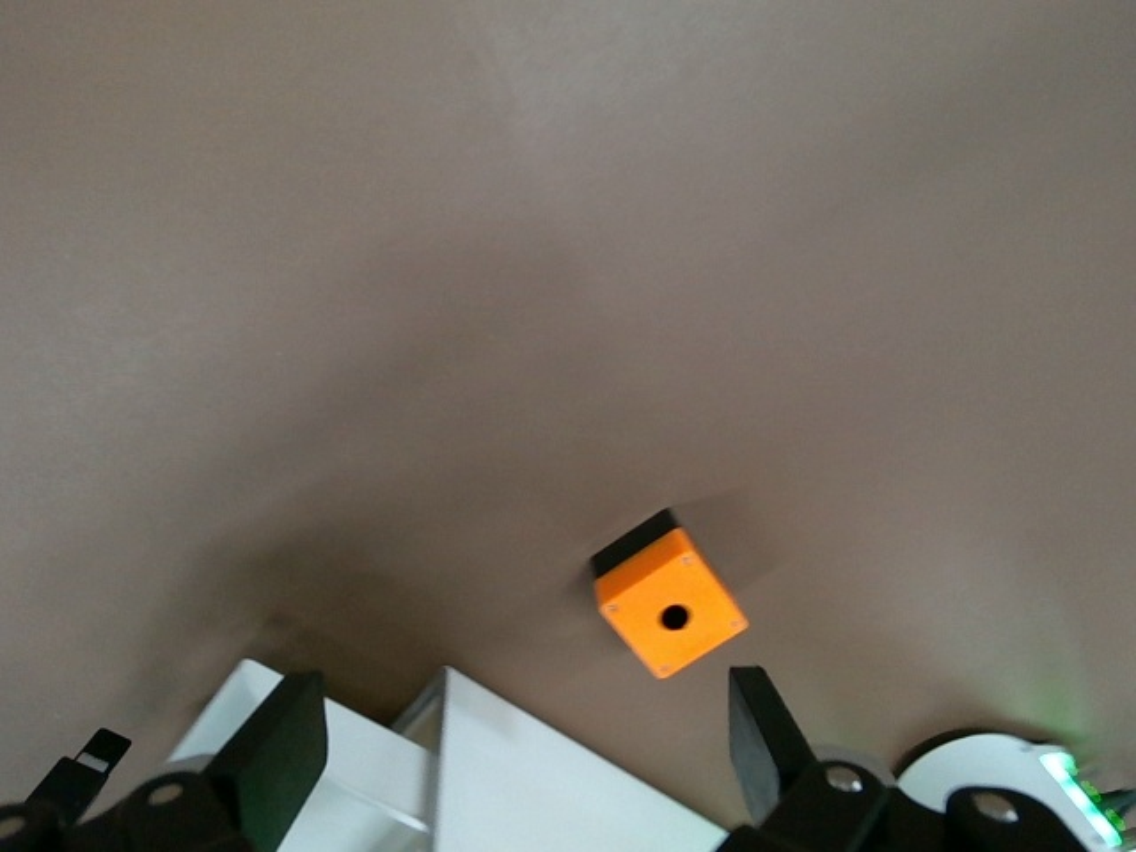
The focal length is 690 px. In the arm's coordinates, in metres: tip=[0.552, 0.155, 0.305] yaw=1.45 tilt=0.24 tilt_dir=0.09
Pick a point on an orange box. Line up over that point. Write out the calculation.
Orange box: pixel (661, 595)
Where the gripper would land: (525, 356)
Error right in the image ≈ 0.085 m
Error up in the image ≈ -0.150 m
Image right, in the arm's axes = (cos(yaw), sin(yaw)) = (cos(1.45), sin(1.45)) = (0.121, 0.993)
Image up, in the arm's axes = (-sin(yaw), cos(yaw)) = (-0.993, 0.121)
Move = error right × image right + error up × image up = 0.085 × (0.121, 0.993) + (-0.150) × (-0.993, 0.121) = (0.159, 0.066) m
New position = tip + move = (0.552, 0.155) + (0.159, 0.066) = (0.711, 0.221) m
Length of the move = √(0.159² + 0.066²) = 0.172 m
Lined up before moving (within 0.02 m)? 0.172 ≥ 0.02, so no
